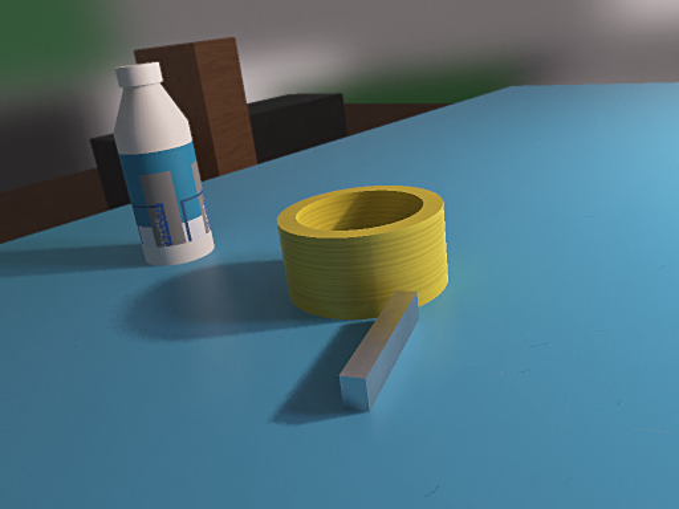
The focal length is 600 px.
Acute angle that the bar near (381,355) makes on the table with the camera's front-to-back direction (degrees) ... 24
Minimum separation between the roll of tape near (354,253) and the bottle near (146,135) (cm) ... 9.7
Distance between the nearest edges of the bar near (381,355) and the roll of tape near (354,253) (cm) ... 0.4
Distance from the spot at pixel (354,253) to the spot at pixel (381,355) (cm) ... 6.9
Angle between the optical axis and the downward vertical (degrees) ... 69
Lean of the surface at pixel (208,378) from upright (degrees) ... 90
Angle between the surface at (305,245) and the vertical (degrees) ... 0
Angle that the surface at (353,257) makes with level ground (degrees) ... 90
